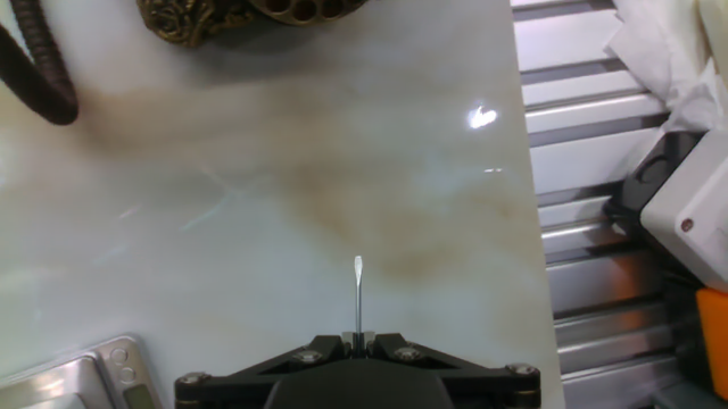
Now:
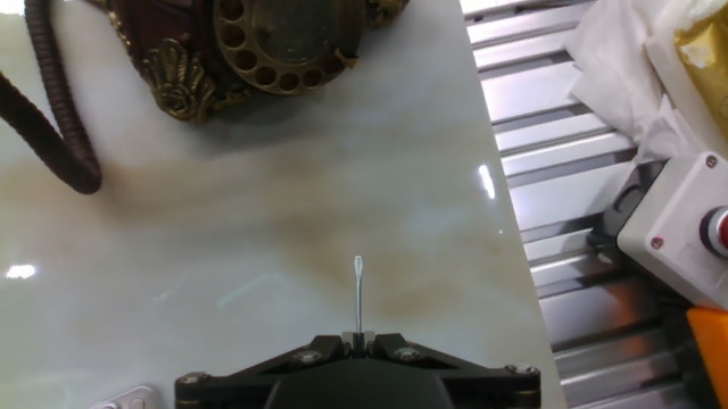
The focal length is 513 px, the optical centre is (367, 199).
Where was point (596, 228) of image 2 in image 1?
[614, 198]
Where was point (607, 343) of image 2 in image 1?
[608, 314]
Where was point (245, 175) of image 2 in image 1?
[241, 111]
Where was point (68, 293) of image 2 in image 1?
[40, 229]
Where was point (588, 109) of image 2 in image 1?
[623, 66]
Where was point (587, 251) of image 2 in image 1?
[601, 220]
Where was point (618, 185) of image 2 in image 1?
[642, 153]
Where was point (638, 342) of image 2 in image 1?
[638, 315]
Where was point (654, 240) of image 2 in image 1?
[685, 222]
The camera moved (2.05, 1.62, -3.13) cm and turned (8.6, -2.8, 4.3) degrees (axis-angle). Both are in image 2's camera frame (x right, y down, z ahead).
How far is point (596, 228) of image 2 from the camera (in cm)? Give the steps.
In image 1: (614, 198)
Lens distortion: small
Without the rotation = (614, 198) rotated by (-8.6, 2.8, -4.3) degrees = (650, 256)
Disparity in x = 650 - 596 = 54 px
Pixels from centre = 650 - 367 = 283 px
Depth = (focal length × move right - pixels from centre × move ahead) / disparity = (513 × 2.05 - 283 × (-3.13)) / 54 = (1051.65 - (-885.79)) / 54 = 1937.44 / 54 = 35.9 cm
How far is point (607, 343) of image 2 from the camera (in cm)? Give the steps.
In image 1: (608, 314)
Lens distortion: small
Without the rotation = (608, 314) rotated by (-8.6, 2.8, -4.3) degrees = (663, 381)
Disparity in x = 663 - 607 = 56 px
Pixels from centre = 663 - 367 = 296 px
Depth = (focal length × move right - pixels from centre × move ahead) / disparity = (513 × 2.05 - 296 × (-3.13)) / 56 = (1051.65 - (-926.48)) / 56 = 1978.13 / 56 = 35.3 cm
